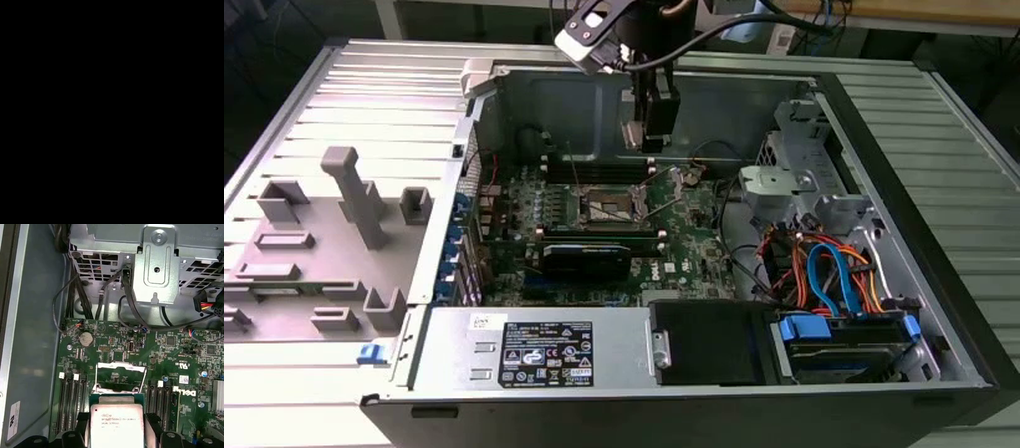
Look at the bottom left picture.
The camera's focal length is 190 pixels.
Along the camera's viewing axis, the motherboard at (178, 351) is 0.277 metres out.
The distance separating the point at (169, 238) and the motherboard at (178, 351) is roughly 0.149 metres.
The front-to-back separation from the point at (169, 238) back to the point at (218, 390) is 0.057 metres.
Between the point at (15, 283) and the point at (193, 415), the more distant from the lens is the point at (193, 415).
